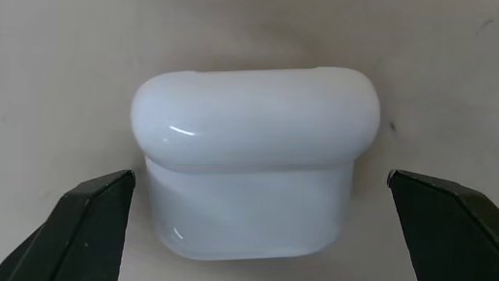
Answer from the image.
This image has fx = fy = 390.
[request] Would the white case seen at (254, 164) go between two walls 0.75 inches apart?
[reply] No.
